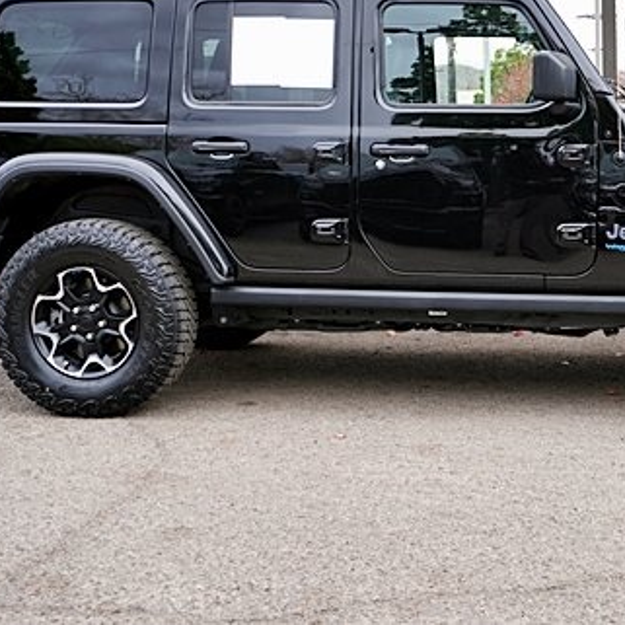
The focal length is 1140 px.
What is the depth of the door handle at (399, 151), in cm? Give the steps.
Opposite edges: (369, 152), (429, 152)
Physical size ≈ 23.9 cm
Apparent size = 429 - 369 = 60 px
Depth = focal length · physical size / apparent size = 1140 · 23.9 / 60 = 454.1 cm
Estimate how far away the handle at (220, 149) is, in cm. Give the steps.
Opposite edges: (191, 149), (250, 150)
Physical size ≈ 24.2 cm
Apparent size = √((250 - 191)² + (150 - 149)²) = 59 px
Depth = focal length · physical size / apparent size = 1140 · 24.2 / 59 = 467.6 cm
